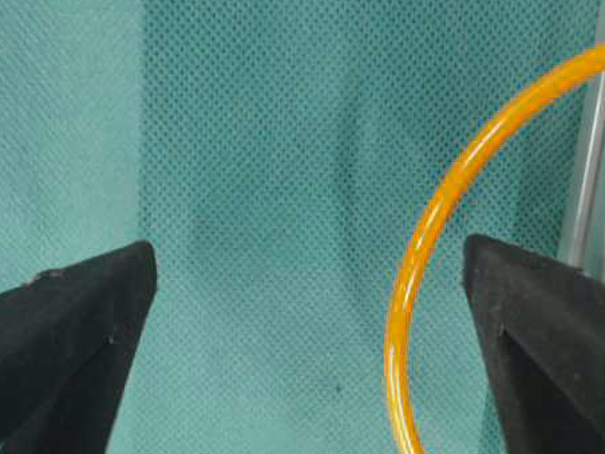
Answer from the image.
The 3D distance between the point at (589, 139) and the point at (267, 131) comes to 6 cm.
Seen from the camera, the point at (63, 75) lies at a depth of 18 cm.
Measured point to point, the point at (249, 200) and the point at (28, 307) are 8 cm apart.
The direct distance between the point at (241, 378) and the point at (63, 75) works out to 8 cm.
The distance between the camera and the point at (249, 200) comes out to 19 cm.
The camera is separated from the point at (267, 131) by 18 cm.
